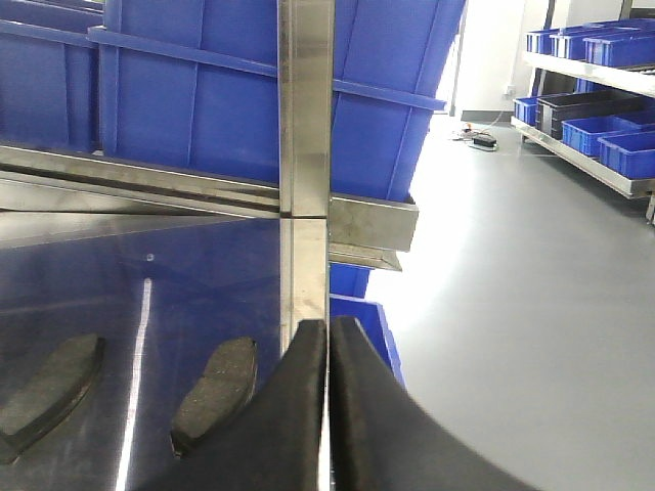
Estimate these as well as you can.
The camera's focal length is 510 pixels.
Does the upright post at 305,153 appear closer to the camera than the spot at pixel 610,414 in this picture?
yes
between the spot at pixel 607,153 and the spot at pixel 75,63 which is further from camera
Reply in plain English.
Comparing the spot at pixel 75,63 and the spot at pixel 607,153, the more distant object is the spot at pixel 607,153.
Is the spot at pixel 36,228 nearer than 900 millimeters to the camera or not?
yes
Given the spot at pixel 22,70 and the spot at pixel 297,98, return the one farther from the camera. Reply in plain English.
Between the spot at pixel 22,70 and the spot at pixel 297,98, the more distant from the lens is the spot at pixel 22,70.
